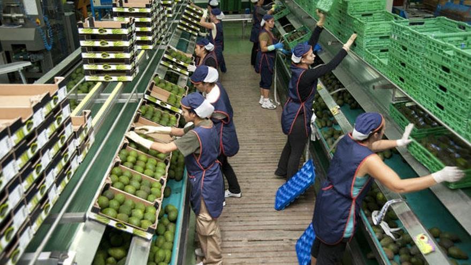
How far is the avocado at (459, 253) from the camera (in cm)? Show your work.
Opposite edges: (447, 249), (468, 257)
Physical span: about 16.9 cm
Span in pixels = sqrt((468 - 447)^2 + (257 - 249)^2) = 22 px
Focal length: about 400 px
Depth = focal length * physical span / span in pixels = 400 * 16.9 / 22 = 307.3 cm
